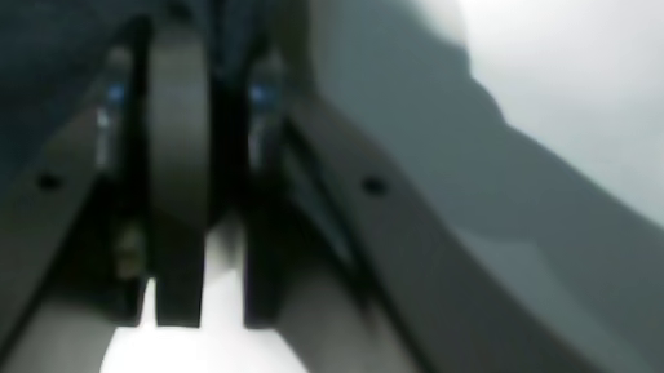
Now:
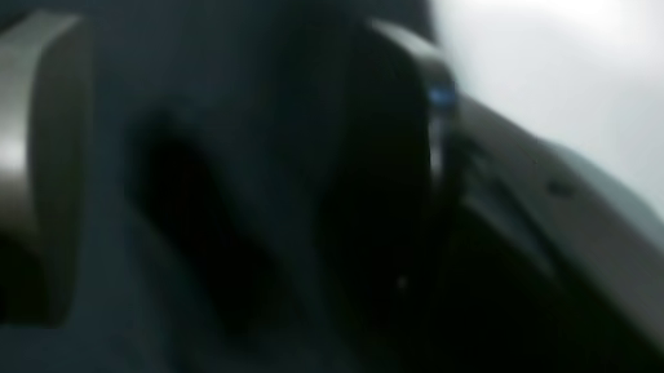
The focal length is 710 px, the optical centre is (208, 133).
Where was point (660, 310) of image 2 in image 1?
on the gripper
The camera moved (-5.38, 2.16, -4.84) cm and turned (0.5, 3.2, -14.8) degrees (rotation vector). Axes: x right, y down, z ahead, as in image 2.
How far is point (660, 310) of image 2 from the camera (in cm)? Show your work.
Same point in image 1: it moves with the camera, so can't triangulate
Estimated depth ~ 5.9 cm
